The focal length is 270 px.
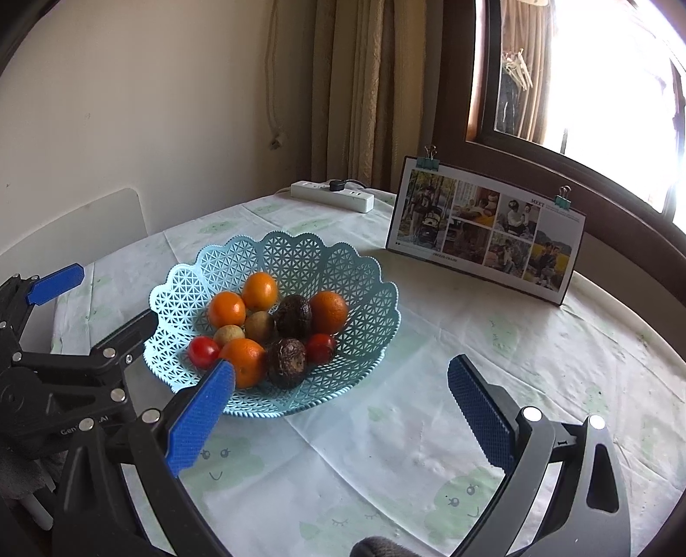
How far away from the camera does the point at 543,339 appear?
0.815 feet

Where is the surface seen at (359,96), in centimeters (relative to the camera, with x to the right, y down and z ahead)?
(5.0, -54.3, 66.1)

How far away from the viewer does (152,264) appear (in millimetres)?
325

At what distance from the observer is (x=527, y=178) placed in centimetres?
57.4

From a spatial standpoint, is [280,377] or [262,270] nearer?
[280,377]

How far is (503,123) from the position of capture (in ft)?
2.19

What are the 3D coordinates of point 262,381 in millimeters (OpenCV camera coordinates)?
(-63, 80, 191)

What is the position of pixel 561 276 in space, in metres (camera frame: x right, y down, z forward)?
(0.322, -0.004, 0.295)

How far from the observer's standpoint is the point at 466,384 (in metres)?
0.09

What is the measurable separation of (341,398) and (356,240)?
0.27m

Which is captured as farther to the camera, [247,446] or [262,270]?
[262,270]

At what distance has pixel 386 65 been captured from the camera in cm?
58.9

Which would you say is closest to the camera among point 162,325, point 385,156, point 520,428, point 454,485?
point 520,428

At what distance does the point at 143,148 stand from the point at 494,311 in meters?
0.85

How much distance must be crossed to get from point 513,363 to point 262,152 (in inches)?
34.20

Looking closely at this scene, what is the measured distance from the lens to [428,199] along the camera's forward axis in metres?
0.35

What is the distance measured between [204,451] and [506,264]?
16.03 inches

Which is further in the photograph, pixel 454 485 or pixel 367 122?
pixel 367 122

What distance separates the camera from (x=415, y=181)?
355mm

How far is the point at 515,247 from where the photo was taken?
31.8 cm

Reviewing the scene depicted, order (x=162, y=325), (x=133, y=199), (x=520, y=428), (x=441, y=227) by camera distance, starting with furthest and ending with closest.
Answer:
1. (x=133, y=199)
2. (x=441, y=227)
3. (x=162, y=325)
4. (x=520, y=428)

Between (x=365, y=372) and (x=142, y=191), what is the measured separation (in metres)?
0.77

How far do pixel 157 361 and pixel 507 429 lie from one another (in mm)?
204
